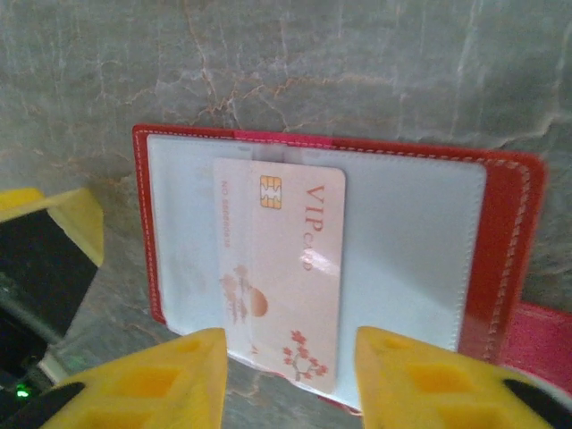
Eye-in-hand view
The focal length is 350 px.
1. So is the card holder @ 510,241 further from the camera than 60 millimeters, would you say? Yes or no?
yes
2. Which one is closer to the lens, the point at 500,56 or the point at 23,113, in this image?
the point at 500,56
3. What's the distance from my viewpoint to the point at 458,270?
105 millimeters
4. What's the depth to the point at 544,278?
94 millimeters
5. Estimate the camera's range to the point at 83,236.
157 millimeters
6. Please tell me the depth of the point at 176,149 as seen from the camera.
156 millimeters
